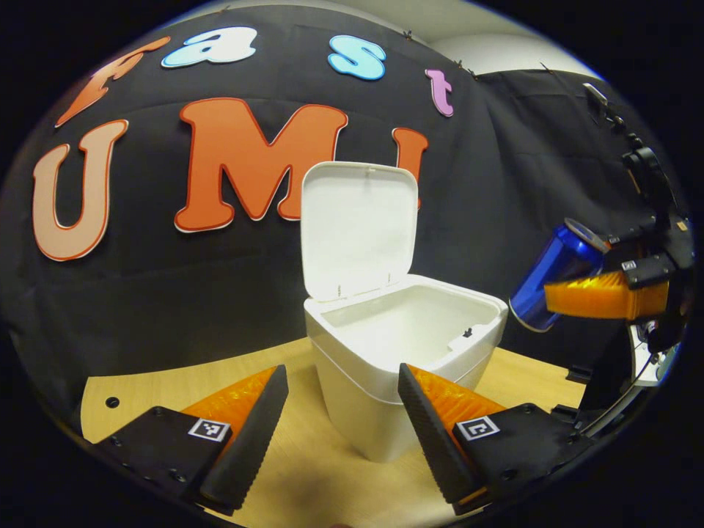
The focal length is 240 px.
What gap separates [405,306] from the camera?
0.352 metres

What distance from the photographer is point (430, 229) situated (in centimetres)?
68.2

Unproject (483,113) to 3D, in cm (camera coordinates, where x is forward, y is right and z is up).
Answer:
(64.6, 54.3, 69.3)

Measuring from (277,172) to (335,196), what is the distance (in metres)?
0.218

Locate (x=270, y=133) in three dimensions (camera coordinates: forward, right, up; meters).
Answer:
(0.356, -0.148, 0.279)

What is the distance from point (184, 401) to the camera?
30.0cm

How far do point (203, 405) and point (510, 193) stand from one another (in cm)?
97.7

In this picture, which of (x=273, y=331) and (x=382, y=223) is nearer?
(x=382, y=223)

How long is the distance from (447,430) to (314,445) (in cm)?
32.7

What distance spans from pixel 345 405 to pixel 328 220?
0.242 m

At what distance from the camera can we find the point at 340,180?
24.4 cm

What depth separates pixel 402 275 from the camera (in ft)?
1.131

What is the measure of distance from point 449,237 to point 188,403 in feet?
2.894

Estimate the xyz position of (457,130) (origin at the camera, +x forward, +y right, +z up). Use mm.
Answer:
(678, 399, 567)

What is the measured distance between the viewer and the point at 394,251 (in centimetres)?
32.1

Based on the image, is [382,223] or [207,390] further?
[207,390]

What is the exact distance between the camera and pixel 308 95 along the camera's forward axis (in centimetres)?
36.8

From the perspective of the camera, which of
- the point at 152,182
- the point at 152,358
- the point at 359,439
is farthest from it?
the point at 152,358

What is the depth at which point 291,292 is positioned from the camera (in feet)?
1.637

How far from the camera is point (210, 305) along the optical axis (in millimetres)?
400

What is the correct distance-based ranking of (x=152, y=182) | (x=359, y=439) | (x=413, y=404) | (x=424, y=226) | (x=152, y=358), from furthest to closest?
(x=424, y=226) > (x=152, y=358) > (x=152, y=182) > (x=359, y=439) > (x=413, y=404)

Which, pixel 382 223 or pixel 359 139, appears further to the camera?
pixel 359 139

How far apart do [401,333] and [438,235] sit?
18.10 inches
